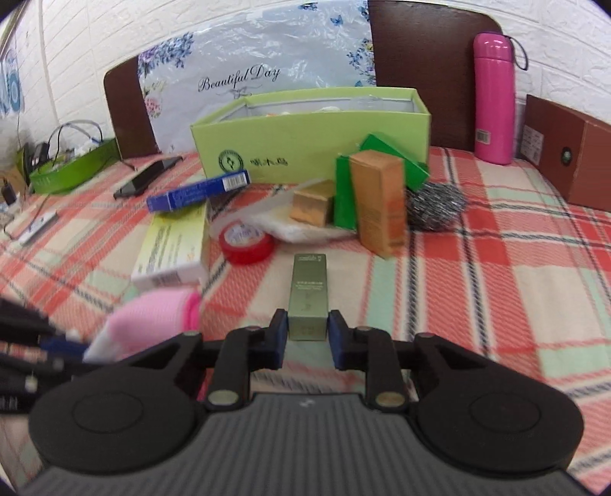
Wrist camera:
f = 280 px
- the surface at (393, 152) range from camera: 212 mm
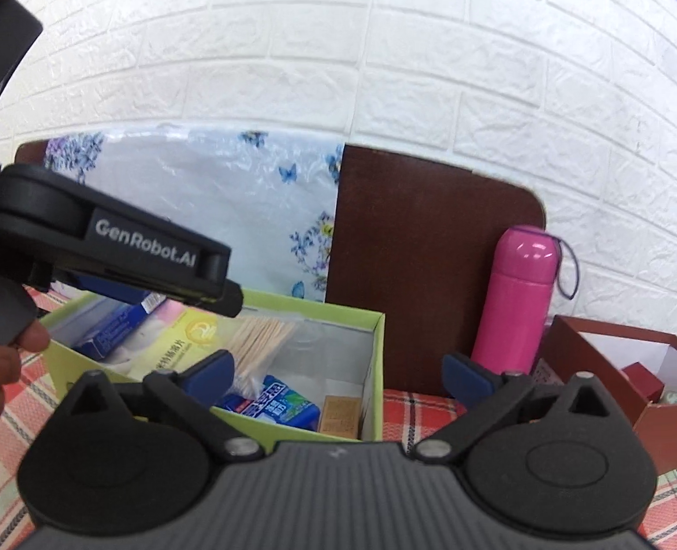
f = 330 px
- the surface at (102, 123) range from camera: 333 mm
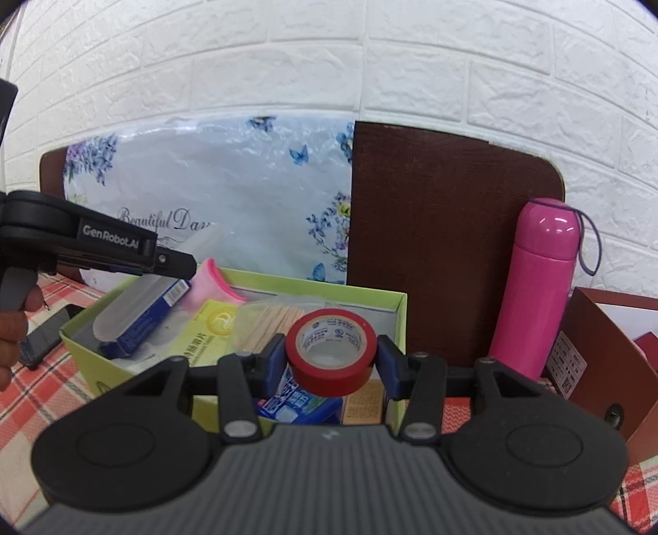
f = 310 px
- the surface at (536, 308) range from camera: 213 mm
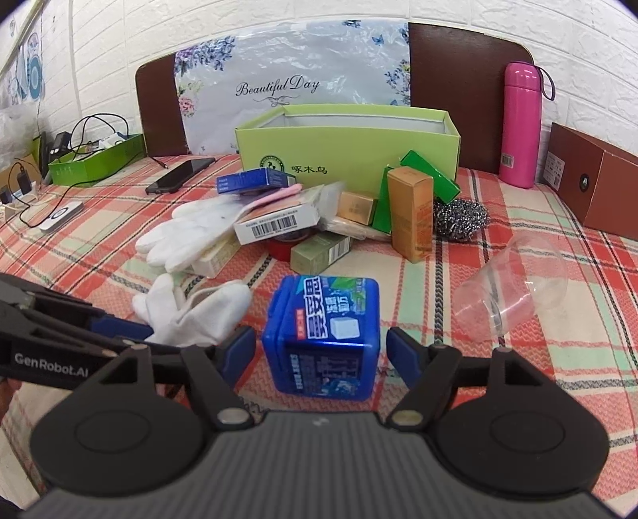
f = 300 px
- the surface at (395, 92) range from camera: 415 mm
